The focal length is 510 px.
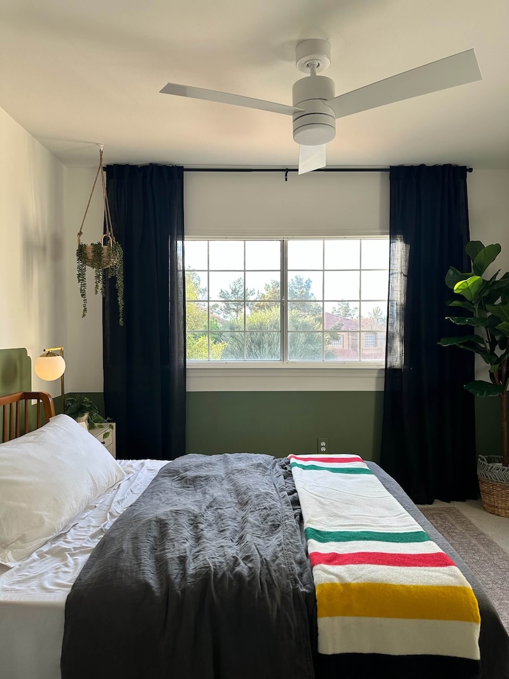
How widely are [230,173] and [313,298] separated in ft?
4.05

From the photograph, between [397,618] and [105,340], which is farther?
[105,340]

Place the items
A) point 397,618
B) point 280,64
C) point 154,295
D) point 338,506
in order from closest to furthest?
point 397,618 < point 338,506 < point 280,64 < point 154,295

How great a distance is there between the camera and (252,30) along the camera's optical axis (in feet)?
7.30

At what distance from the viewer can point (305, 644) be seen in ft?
4.73

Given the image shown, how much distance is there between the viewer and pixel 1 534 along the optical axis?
179 cm

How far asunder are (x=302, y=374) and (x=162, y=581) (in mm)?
2757

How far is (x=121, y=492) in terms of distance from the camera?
2406 mm

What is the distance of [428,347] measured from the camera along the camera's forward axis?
4.07 meters

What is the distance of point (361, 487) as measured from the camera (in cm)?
232

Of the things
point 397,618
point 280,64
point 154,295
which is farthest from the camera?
point 154,295

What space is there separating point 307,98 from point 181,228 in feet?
6.35

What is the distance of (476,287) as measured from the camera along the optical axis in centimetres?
359

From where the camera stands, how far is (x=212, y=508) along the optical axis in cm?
215

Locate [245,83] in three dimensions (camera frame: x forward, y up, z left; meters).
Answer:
(2.72, 1.37, 0.05)

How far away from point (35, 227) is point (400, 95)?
2.57m

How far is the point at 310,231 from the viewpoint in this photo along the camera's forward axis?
4184 mm

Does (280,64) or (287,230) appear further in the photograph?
(287,230)

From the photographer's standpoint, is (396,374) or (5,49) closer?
(5,49)

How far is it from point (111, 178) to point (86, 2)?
6.74 feet

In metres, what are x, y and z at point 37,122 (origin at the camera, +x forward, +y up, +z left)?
(3.23, 1.38, 1.38)

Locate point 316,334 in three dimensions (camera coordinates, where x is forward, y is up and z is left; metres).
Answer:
(4.29, 0.04, -0.53)

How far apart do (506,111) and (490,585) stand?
2.75 metres
